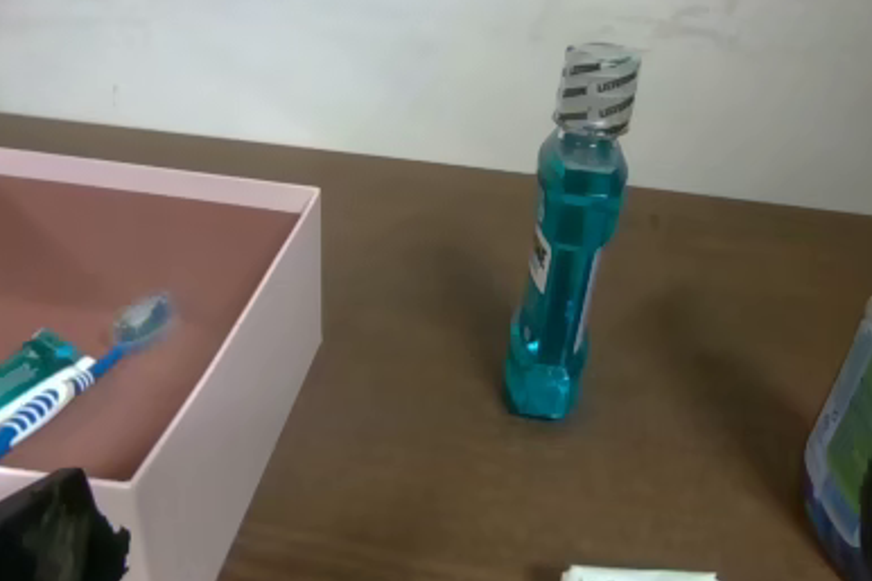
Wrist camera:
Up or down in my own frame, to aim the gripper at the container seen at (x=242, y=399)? down
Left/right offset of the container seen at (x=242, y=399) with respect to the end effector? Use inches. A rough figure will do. left: 3 inches
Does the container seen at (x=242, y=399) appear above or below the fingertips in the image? above
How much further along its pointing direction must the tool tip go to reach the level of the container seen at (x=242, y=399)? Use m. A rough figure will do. 0.15 meters
